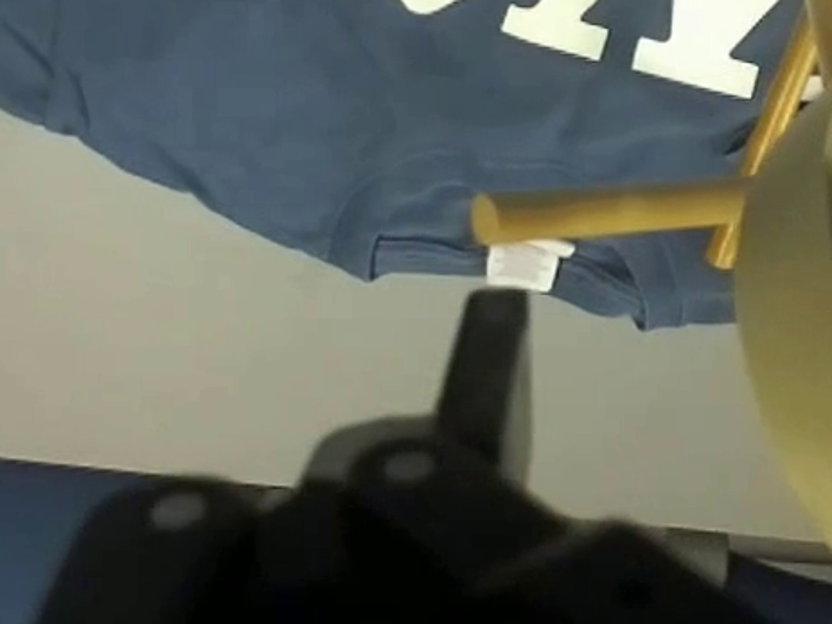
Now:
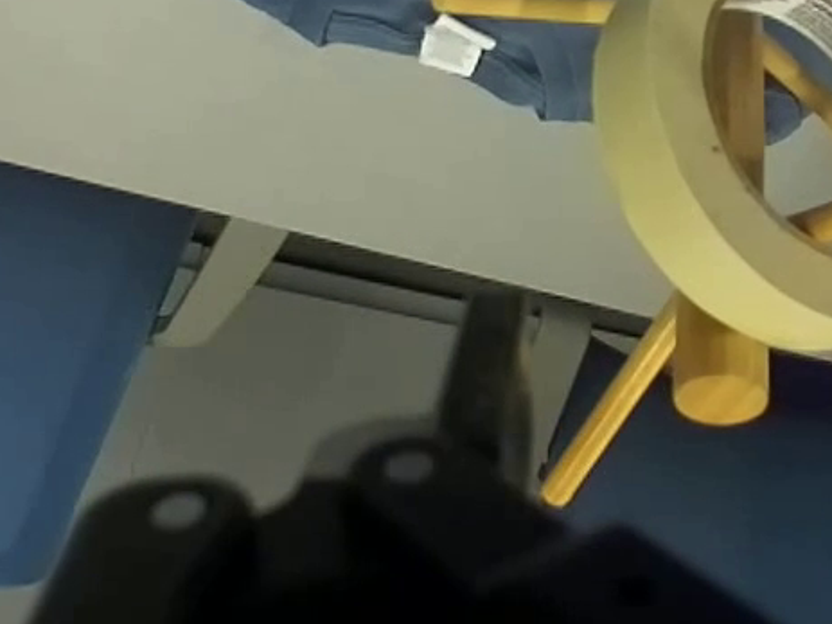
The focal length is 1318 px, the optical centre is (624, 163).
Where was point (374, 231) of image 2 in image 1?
hidden
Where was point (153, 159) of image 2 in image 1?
[195, 436]
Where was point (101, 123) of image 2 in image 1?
[130, 403]
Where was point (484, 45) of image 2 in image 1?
[561, 253]
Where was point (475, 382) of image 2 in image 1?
on the gripper
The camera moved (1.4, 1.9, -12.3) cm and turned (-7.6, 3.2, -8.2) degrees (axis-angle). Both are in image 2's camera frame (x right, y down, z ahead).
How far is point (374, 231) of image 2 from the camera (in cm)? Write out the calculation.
Same point in image 1: hidden, so can't triangulate
Depth ≈ 87.4 cm
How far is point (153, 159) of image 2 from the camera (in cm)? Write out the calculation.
Same point in image 1: (195, 436)
Lens distortion: small
Without the rotation = (195, 436) rotated by (7.6, -3.2, 8.2) degrees = (97, 193)
Disparity in x = 97 - 153 = -56 px
Pixels from centre = 97 - 624 = -527 px
Depth = (focal length * move right - pixels from centre * move ahead) / disparity = (1318 * 1.4 - (-527) * (-12.3)) / (-56) = (1845.2 - 6482.1) / (-56) = -4636.9 / (-56) = 82.8 cm
